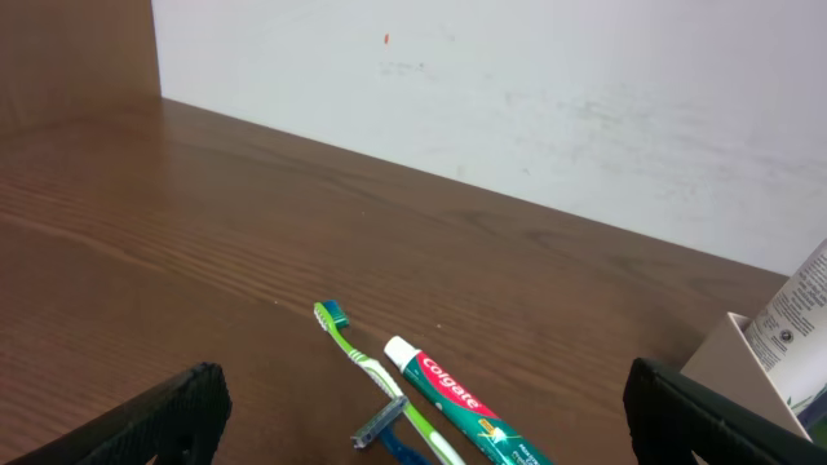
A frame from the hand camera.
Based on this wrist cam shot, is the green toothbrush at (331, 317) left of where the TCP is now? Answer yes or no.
Yes.
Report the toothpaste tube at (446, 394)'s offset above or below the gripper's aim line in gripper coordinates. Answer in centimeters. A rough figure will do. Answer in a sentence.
Shift 14cm down.
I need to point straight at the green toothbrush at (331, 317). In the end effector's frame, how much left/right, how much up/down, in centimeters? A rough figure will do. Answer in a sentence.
You'd move 7cm left and 13cm down.
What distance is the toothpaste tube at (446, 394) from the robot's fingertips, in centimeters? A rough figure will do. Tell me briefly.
Something like 20cm.
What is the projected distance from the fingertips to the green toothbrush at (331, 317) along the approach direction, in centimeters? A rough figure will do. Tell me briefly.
Looks like 19cm.
